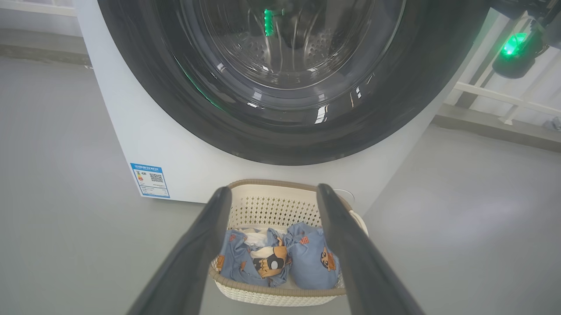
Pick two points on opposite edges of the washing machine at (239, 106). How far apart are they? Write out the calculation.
Actual size ~ 59.7 cm
Edges: (106, 106), (438, 106)
Size in the image = 438 - 106 = 332 px
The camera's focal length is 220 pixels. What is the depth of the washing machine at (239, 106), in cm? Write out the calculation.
Distance = focal length * actual size / size in the image = 220 * 59.7 / 332 = 39.6 cm
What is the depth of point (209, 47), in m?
0.335
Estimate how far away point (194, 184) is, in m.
0.504
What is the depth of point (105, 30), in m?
0.291
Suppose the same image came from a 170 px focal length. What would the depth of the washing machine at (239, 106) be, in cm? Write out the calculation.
Distance = focal length * actual size / size in the image = 170 * 59.7 / 332 = 30.6 cm
